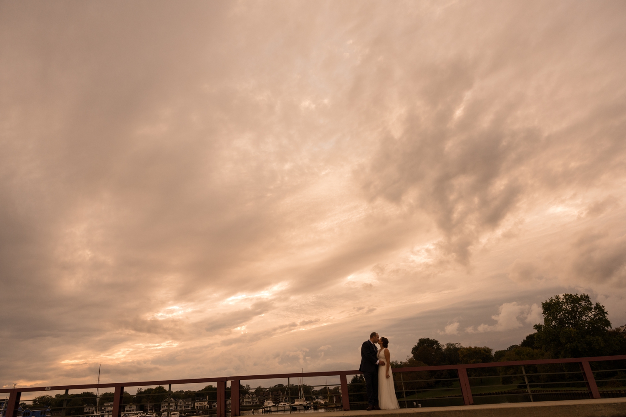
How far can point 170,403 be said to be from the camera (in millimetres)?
9336

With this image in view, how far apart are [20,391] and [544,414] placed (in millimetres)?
12975

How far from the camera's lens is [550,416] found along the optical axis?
7.85 meters

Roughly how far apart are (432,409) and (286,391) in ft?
12.1

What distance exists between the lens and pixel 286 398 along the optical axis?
31.1ft

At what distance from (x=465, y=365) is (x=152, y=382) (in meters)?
8.36

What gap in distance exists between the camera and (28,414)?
9.95 m

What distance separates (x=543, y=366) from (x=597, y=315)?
11.7m

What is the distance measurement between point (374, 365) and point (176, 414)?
17.6 ft

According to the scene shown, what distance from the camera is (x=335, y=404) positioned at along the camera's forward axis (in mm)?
9273

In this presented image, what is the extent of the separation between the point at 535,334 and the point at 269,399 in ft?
221

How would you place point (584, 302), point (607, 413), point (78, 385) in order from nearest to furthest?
point (607, 413) → point (78, 385) → point (584, 302)

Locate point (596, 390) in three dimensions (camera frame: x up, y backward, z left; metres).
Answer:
(-4.81, -9.46, -7.48)

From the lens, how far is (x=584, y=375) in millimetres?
9945

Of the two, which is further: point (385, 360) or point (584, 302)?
point (584, 302)

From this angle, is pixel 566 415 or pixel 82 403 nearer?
pixel 566 415

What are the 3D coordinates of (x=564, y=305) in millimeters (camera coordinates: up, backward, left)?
(-15789, -58688, -41023)

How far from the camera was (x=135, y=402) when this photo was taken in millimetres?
9383

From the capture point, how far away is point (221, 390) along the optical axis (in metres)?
9.52

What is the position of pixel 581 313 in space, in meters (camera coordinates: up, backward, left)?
(-16.84, -57.41, -42.86)

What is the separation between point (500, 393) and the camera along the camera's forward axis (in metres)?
78.2

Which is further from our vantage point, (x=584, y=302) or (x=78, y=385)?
(x=584, y=302)

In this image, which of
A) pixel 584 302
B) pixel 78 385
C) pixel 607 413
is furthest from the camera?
pixel 584 302
